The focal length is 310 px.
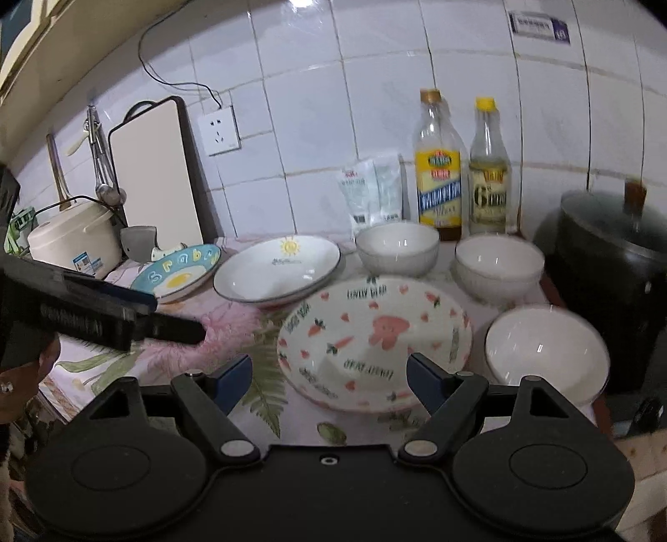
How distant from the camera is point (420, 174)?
0.464 metres

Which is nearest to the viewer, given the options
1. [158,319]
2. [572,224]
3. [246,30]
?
[158,319]

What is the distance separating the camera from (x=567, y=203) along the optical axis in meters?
0.347

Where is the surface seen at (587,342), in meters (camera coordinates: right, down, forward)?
(0.230, 0.047, 0.203)

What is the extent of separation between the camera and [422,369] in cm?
11.7

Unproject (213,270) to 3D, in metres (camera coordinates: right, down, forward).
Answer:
(-0.202, -0.034, 0.518)

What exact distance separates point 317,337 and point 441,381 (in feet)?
0.844

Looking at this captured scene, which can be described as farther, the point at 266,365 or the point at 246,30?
the point at 246,30

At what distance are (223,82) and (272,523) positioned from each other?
67.2cm

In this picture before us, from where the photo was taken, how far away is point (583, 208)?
12.64 inches

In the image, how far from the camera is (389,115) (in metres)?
0.473

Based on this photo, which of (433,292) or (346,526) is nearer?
(346,526)

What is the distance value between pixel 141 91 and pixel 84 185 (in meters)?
0.417

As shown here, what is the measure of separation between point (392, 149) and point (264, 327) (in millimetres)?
376

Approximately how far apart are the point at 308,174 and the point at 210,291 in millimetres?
288

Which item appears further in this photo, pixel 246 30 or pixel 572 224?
pixel 246 30

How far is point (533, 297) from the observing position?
351 millimetres

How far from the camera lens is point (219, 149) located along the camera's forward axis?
577mm

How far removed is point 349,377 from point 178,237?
56.7 centimetres

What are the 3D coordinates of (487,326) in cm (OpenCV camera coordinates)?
(18.5, 4.3, 32.8)

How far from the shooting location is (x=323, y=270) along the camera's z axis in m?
0.484

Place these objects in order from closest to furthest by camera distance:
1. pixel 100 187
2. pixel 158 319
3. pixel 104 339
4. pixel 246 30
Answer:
pixel 104 339, pixel 158 319, pixel 246 30, pixel 100 187

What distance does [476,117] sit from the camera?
16.92 inches
